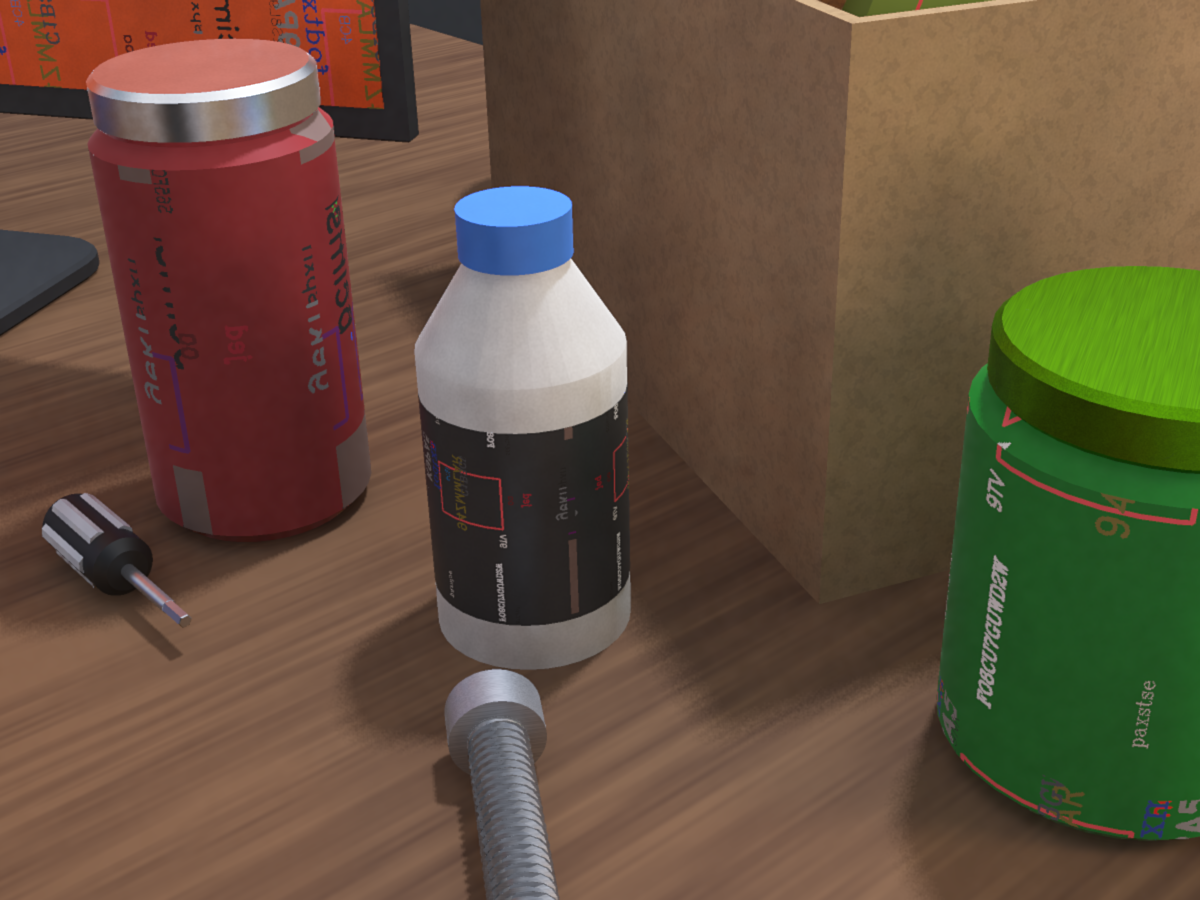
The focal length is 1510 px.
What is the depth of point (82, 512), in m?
0.464
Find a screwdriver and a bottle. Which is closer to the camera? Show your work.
Screwdriver: at (105, 550), depth: about 44.8 cm
Bottle: at (525, 441), depth: about 38.7 cm
Depths: 38.7 < 44.8
Answer: bottle
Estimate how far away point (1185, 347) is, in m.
0.328
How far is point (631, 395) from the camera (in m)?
0.560
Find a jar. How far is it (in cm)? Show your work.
Location: (232, 283)
Endpoints: (199, 40), (255, 541)
Size in pixels = sqrt((255 - 199)^2 + (541 - 40)^2) = 504 px
Real size: about 15.5 cm
Depth = focal length * real size / size in pixels = 1510 * 15.5 / 504 = 46.4 cm
